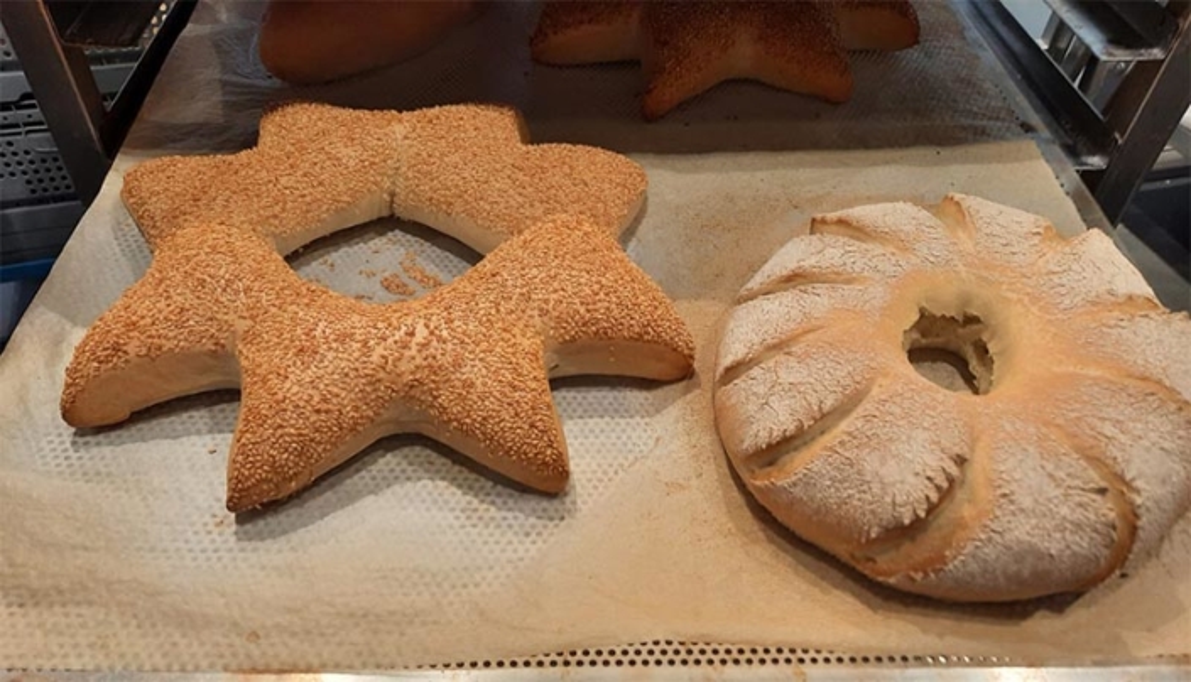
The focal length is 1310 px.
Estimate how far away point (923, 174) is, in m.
0.810
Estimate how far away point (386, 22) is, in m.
0.840
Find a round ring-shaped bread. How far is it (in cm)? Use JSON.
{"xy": [982, 446], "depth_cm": 60.0}
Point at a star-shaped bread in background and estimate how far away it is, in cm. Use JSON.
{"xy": [380, 348], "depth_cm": 64.1}
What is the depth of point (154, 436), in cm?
65.4
